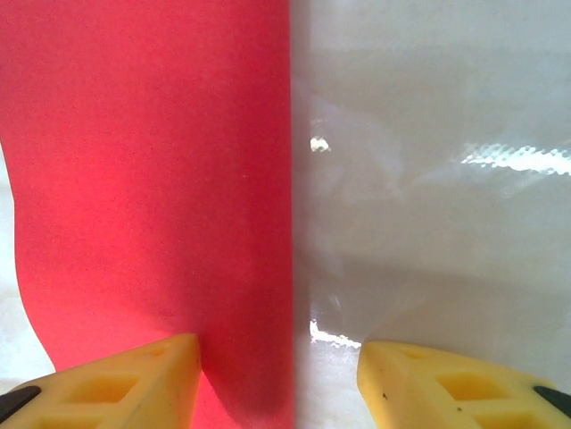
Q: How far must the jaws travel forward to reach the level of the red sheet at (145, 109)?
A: 1.1cm.
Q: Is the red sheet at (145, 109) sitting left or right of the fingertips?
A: Left.
